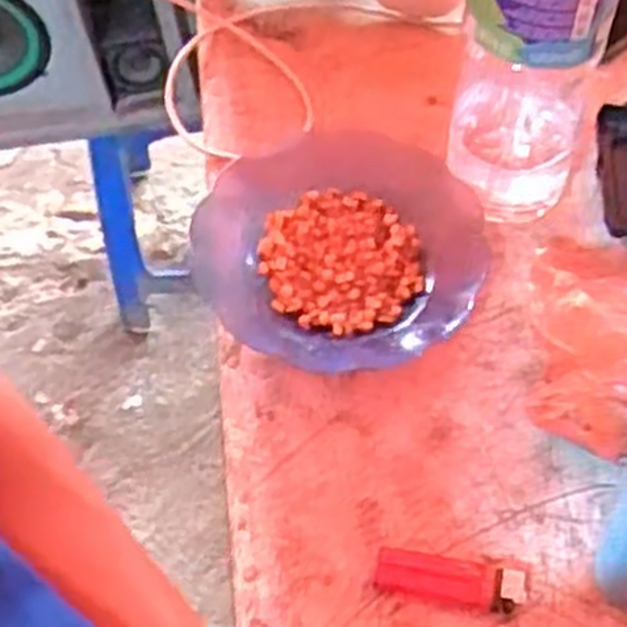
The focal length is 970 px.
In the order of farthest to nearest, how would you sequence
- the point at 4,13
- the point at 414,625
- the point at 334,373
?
the point at 4,13, the point at 334,373, the point at 414,625

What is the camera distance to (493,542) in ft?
1.804

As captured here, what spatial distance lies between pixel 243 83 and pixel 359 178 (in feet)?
0.456

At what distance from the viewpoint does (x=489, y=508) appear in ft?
1.834

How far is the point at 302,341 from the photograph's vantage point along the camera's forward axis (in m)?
0.598

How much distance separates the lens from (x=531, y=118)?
0.658 meters

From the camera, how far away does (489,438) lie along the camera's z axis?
23.00 inches

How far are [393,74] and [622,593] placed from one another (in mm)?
420

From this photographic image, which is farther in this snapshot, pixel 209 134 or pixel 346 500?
pixel 209 134

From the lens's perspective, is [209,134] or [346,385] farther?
[209,134]

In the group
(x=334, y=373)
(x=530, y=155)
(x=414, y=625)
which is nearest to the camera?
(x=414, y=625)

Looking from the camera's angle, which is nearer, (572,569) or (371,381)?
(572,569)

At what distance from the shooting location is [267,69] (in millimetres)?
742

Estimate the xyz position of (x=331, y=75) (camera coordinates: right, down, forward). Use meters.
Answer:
(0.014, -0.187, 0.756)

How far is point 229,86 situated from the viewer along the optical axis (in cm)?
74.7

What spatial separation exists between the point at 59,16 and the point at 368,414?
71.5cm

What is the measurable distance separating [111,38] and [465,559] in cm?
82.5

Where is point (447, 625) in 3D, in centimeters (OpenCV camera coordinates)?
(7.3, 16.8, 52.9)

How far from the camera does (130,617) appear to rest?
0.352 metres

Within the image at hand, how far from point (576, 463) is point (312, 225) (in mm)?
231

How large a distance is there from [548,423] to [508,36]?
0.223m

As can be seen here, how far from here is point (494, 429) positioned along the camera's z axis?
0.587 m

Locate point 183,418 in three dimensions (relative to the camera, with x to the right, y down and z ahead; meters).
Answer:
(-0.198, 0.161, 1.538)
